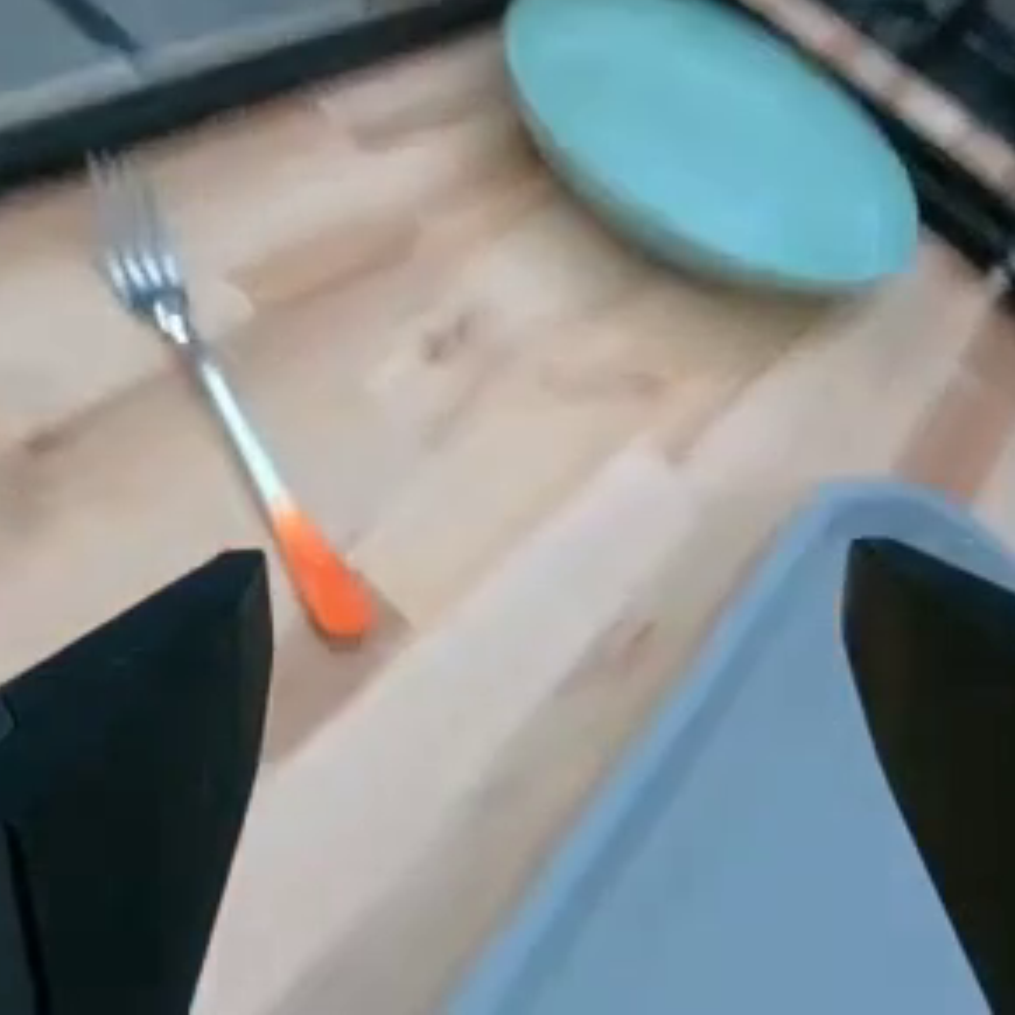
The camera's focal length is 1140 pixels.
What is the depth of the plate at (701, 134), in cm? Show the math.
Real size ~ 24.9 cm
Edge pixels: (512, 11), (900, 269)
Size in pixels = sqrt((900 - 512)**2 + (269 - 11)**2) = 466 px
Depth = focal length * real size / size in pixels = 1140 * 24.9 / 466 = 60.9 cm
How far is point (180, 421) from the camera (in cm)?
39.4
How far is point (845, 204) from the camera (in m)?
0.646
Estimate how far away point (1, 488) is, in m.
0.353
